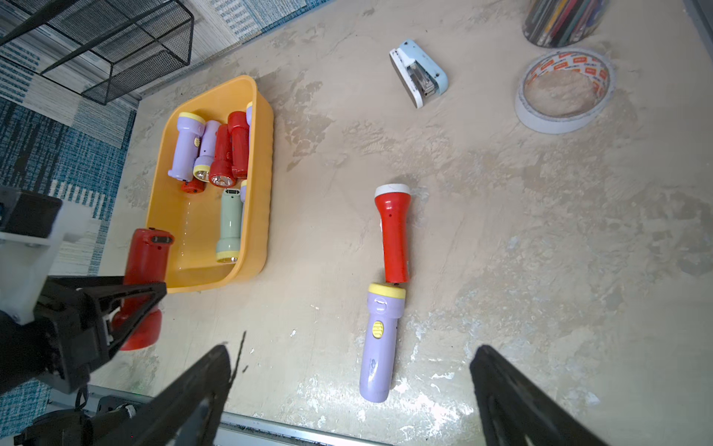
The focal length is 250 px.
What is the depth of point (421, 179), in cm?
35.5
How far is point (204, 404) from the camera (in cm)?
8.1
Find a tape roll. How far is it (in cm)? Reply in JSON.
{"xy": [583, 61], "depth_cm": 29.5}
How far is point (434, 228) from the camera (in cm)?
33.3
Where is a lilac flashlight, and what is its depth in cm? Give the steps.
Position in the image: (384, 296)
Edge pixels: (364, 341), (395, 344)
Apparent span = sqrt((395 - 364)^2 + (344 - 341)^2) = 31 px
True span ≈ 3.6 cm
Depth = focal length * true span / apparent span = 250 * 3.6 / 31 = 29.0 cm
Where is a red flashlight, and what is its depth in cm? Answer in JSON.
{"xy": [392, 197], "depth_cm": 31.6}
